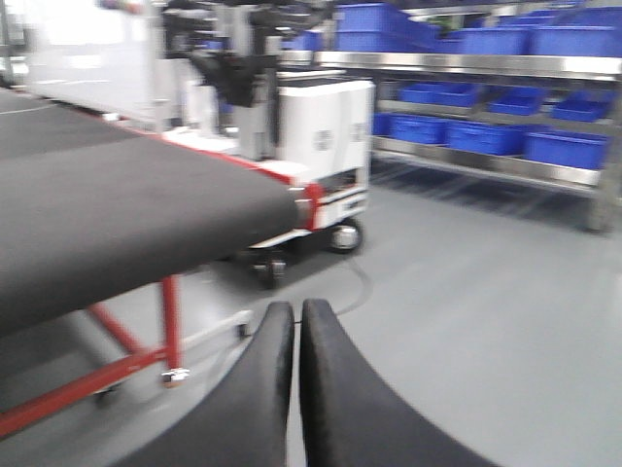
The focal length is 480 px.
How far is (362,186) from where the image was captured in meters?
2.345

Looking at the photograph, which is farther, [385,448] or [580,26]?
[580,26]

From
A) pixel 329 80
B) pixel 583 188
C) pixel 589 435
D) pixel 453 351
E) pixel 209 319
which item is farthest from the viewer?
pixel 583 188

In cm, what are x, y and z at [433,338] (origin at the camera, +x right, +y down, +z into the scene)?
(47.1, 45.1, 173.8)

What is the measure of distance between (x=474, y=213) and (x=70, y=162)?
2.506 m

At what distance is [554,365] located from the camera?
158.8cm

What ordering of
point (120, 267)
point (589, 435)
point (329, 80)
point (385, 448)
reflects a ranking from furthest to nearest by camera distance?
point (329, 80) > point (589, 435) > point (120, 267) > point (385, 448)

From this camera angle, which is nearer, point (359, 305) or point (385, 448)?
point (385, 448)

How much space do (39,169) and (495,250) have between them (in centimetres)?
214.1

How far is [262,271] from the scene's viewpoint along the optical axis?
210.9 centimetres

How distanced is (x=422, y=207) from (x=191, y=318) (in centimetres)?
175.8

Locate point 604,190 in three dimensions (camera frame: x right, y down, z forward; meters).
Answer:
(1.597, -0.119, 2.574)

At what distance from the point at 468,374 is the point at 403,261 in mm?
847

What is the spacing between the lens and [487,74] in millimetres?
2738

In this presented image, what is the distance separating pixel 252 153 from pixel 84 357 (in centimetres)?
100.0

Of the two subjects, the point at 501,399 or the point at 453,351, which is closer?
the point at 501,399

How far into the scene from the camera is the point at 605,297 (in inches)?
79.00

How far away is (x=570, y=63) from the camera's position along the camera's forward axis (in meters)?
2.395

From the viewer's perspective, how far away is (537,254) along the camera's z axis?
241.1 cm

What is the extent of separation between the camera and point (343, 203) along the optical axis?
2.279 metres

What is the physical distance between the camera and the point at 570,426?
1338mm

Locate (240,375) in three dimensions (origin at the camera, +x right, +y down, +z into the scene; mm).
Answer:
(-11, 27, 82)

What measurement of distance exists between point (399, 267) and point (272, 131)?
88.6 centimetres
